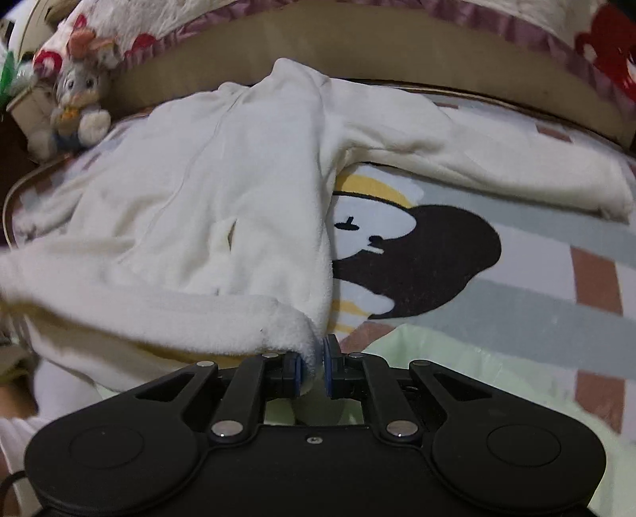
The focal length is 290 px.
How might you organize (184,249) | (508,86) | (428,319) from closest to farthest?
(428,319), (184,249), (508,86)

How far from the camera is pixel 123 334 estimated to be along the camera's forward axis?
133mm

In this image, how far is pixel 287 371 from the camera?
96 mm

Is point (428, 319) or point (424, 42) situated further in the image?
point (424, 42)

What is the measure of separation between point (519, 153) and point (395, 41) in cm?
28.6

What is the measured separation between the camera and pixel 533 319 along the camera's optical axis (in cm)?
18.6

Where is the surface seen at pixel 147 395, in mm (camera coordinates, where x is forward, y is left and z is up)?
(67, 47, -34)

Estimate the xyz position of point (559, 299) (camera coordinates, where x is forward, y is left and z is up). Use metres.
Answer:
(0.186, -0.206, -0.022)

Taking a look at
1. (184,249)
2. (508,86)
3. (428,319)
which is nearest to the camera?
(428,319)

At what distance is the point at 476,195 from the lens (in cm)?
26.4

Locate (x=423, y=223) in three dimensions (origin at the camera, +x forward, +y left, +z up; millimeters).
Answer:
(259, -100, 46)

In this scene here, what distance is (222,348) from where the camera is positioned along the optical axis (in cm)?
12.8

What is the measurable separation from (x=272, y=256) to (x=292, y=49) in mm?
490

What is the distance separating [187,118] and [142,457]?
59.4 centimetres

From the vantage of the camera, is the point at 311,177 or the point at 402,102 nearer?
the point at 311,177

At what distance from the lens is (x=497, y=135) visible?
0.313 metres

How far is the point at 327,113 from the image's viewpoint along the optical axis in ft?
1.164

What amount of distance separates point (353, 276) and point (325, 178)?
11.3 centimetres

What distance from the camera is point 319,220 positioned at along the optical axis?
25.8 centimetres

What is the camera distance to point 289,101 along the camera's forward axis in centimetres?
37.9

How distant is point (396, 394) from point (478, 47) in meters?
0.516

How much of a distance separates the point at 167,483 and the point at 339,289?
0.212 metres

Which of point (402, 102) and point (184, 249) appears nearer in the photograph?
point (184, 249)
